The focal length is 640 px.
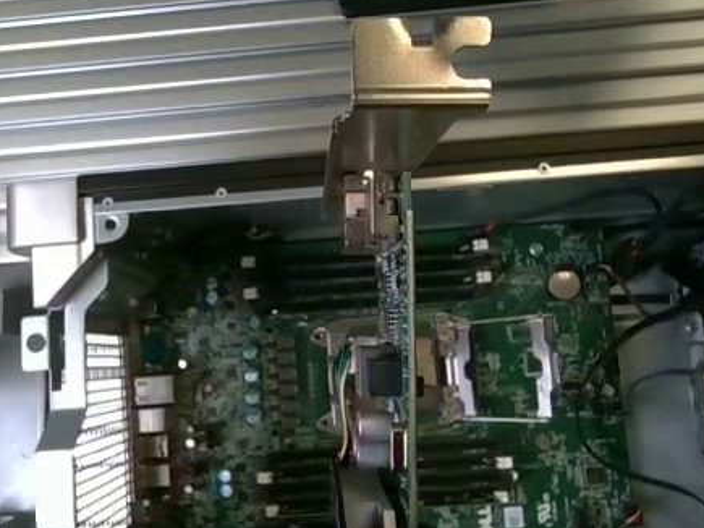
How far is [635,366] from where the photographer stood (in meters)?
0.42

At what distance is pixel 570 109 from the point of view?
1.511 feet

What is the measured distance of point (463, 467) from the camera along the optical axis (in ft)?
1.31

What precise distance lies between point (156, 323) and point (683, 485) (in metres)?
0.36

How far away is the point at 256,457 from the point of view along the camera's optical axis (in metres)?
0.40

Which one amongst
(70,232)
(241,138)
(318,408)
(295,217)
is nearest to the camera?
(70,232)

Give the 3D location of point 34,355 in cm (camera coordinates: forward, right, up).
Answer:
(27.6, -14.3, -4.1)

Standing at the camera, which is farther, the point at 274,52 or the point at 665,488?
the point at 274,52

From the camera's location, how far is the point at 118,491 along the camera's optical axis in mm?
343

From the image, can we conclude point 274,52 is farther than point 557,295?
Yes

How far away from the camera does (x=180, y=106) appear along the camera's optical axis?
457 millimetres

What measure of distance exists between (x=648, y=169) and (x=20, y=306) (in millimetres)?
375

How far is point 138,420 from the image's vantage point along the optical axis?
14.84 inches

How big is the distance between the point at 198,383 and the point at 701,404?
0.29 meters

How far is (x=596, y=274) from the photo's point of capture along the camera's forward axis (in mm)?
423

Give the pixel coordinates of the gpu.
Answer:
[413, 94]

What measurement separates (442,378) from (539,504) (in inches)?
3.91

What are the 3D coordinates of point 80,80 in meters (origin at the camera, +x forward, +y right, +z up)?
(0.460, -0.200, 0.135)
